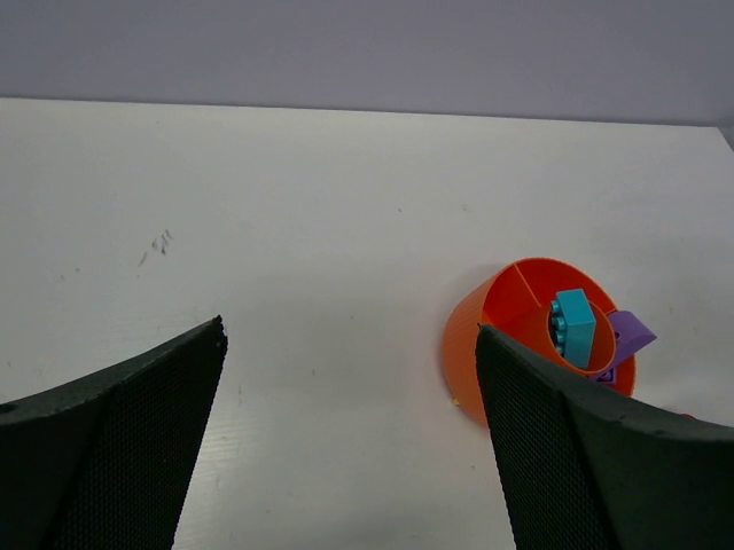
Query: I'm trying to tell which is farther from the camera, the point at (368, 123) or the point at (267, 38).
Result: point at (368, 123)
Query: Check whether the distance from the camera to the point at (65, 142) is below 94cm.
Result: yes
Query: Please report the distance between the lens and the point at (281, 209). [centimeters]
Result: 46
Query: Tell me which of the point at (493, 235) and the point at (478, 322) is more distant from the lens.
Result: point at (493, 235)
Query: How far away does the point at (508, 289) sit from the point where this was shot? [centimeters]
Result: 39
